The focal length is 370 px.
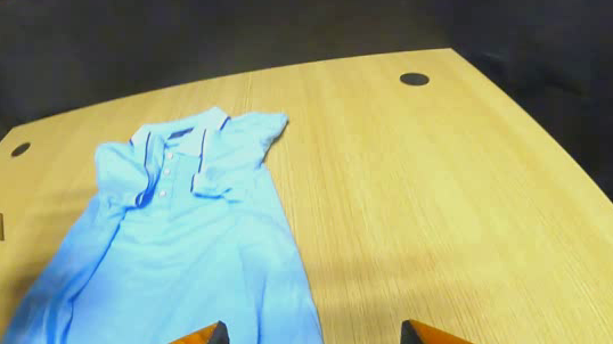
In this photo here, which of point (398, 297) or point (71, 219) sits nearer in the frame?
point (398, 297)

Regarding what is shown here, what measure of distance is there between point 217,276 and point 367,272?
0.451 ft

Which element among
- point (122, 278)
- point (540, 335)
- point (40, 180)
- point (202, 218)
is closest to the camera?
point (540, 335)

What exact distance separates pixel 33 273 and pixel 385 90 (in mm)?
592

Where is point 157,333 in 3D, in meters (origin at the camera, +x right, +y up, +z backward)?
(-0.131, -0.161, -0.275)

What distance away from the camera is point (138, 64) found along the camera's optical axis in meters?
0.655

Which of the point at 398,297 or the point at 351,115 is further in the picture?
the point at 351,115

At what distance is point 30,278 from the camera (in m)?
0.329

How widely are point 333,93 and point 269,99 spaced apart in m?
0.106

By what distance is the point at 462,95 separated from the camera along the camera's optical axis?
0.535 m

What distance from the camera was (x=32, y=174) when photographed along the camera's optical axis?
20.18 inches

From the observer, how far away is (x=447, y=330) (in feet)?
0.829

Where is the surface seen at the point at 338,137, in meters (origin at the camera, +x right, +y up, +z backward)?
(0.043, 0.052, -0.483)

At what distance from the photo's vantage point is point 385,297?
0.287 meters

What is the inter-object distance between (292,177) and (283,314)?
0.195 m

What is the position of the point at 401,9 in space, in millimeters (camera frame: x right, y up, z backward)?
(177, 343, -606)

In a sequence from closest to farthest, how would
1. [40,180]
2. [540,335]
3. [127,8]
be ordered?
[540,335] → [40,180] → [127,8]

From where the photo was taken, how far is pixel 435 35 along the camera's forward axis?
649 mm

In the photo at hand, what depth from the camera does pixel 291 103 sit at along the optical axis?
57.4 centimetres

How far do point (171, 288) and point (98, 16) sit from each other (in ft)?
1.936

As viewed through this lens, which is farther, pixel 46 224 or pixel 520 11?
pixel 520 11

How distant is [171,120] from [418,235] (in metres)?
0.455

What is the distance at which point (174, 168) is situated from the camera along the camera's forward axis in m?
0.464
